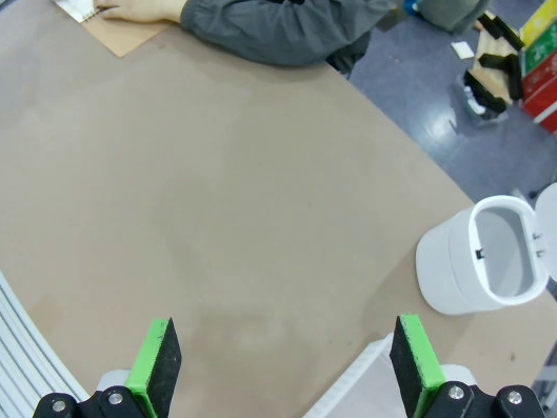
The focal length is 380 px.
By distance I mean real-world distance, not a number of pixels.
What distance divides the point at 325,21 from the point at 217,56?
18.1 centimetres

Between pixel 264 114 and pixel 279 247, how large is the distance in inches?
7.92

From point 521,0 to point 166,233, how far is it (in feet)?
10.752

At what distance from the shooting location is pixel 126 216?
18.85 inches

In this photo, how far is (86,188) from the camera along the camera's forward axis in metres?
0.482

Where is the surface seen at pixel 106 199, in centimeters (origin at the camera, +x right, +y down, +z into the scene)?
(-23.2, -1.4, 48.1)

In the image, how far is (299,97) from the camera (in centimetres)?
57.2

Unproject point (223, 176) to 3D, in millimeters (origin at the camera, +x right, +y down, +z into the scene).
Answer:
(-74, -44, 514)

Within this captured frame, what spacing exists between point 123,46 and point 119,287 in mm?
389

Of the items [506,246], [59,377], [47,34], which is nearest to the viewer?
[506,246]

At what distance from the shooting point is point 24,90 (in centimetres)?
51.7

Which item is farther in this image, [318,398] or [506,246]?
[506,246]

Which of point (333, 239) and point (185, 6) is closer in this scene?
point (333, 239)

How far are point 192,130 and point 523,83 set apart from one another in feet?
6.906

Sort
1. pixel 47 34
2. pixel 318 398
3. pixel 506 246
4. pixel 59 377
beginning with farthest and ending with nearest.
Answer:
1. pixel 47 34
2. pixel 59 377
3. pixel 506 246
4. pixel 318 398

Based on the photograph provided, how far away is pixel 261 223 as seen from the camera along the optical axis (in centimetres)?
50.0

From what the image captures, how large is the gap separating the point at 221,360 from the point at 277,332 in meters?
0.078

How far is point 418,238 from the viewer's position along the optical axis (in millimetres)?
525

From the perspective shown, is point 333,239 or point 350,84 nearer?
point 333,239

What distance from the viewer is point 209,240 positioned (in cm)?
48.4

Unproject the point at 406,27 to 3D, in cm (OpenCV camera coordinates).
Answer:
(71.0, -102.1, 189.4)

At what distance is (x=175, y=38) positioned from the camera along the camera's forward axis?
1.901 ft

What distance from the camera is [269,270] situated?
1.584 feet
